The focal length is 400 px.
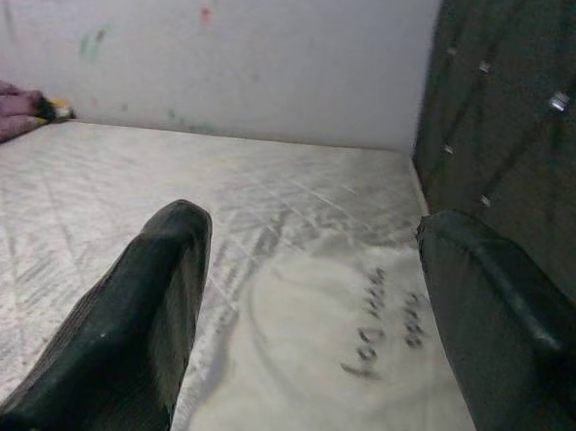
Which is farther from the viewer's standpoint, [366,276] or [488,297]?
[366,276]

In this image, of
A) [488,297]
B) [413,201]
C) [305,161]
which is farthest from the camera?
[305,161]

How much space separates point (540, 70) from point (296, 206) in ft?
1.84

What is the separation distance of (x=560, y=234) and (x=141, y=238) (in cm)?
40.8

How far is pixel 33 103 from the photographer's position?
4.394ft

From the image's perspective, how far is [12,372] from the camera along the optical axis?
0.51 m

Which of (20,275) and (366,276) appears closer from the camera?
(366,276)

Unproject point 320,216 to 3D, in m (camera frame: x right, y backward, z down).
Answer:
(0.072, -0.885, 0.003)

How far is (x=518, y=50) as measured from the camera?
513 mm

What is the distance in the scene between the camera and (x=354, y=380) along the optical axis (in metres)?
0.34

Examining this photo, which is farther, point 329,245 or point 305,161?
point 305,161

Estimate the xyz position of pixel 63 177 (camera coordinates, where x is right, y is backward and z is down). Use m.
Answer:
(-0.576, -1.012, -0.097)

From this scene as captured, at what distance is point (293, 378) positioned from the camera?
33.1cm

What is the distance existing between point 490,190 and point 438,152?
0.35 m

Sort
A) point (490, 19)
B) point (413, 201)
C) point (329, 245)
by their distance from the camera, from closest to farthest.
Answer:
point (329, 245)
point (490, 19)
point (413, 201)

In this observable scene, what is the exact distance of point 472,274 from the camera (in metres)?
0.08

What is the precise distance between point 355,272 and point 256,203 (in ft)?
1.66

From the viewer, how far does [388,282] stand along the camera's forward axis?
0.45 m

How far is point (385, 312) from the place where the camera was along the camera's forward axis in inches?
15.82

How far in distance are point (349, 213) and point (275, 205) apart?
0.560 ft

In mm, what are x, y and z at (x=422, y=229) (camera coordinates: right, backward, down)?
(35, -105, 4)

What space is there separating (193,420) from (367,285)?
21.6 cm

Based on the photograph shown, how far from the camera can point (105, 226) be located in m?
0.82
